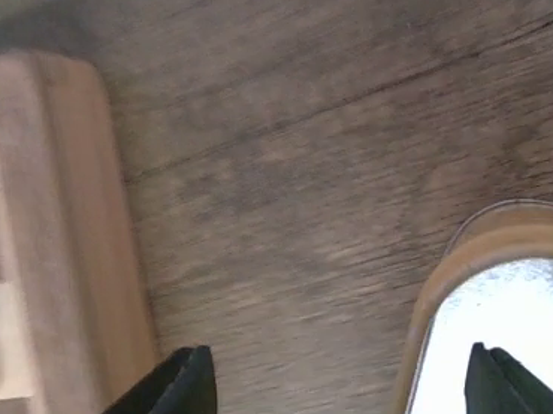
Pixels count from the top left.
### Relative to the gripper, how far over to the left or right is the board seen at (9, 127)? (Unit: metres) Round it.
0.08 metres to the left

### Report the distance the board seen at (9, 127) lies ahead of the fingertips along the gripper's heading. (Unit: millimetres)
65 millimetres

